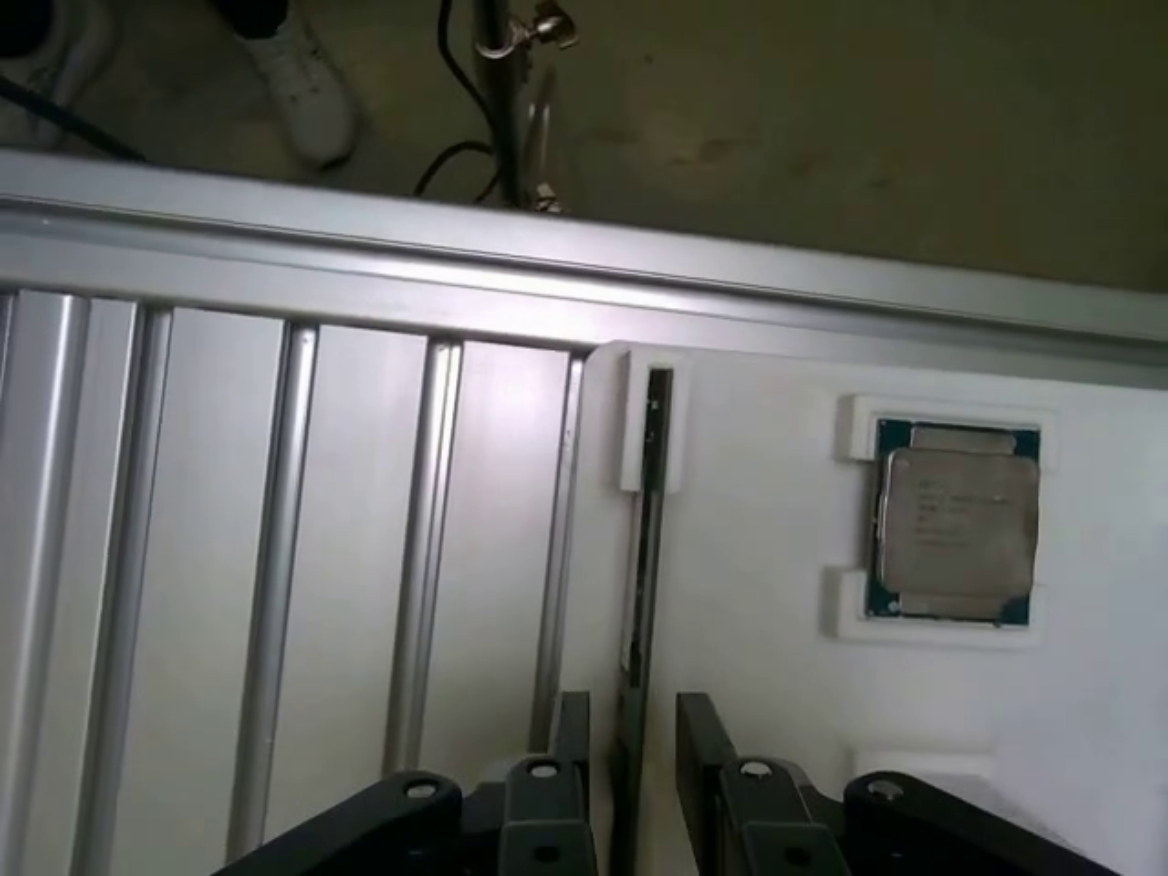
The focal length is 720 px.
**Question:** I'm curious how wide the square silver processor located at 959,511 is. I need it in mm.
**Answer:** 43 millimeters

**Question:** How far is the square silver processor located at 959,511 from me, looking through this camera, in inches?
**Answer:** 7 inches

